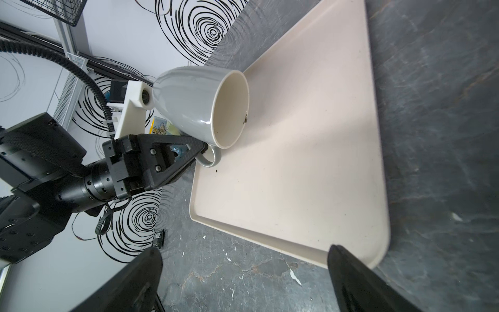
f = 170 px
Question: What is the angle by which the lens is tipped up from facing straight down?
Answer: 55°

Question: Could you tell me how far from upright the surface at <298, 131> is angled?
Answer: 90°

